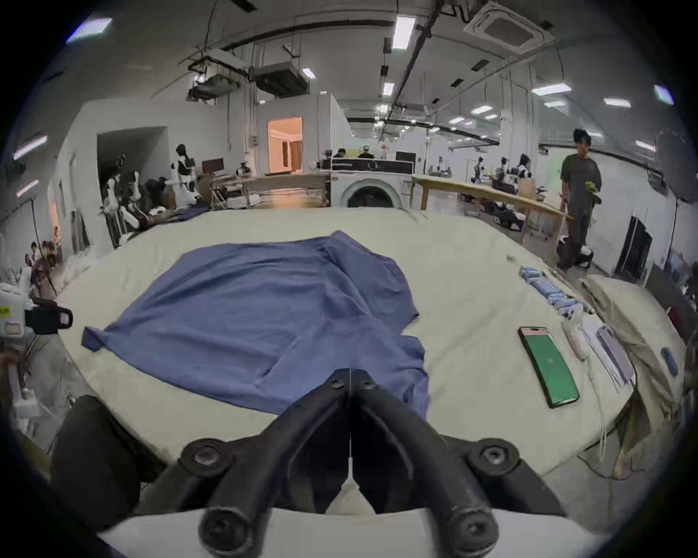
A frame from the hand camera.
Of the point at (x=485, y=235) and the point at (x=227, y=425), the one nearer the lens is the point at (x=227, y=425).
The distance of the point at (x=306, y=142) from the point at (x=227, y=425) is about 6.724 metres.
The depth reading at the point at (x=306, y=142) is 5.264 metres.
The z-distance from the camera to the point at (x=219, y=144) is 4.341 metres.
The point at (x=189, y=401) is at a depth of 0.177 metres.
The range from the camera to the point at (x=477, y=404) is 0.191 metres.
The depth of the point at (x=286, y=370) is 0.232 metres.
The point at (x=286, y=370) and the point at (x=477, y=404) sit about 0.240 metres from each other.
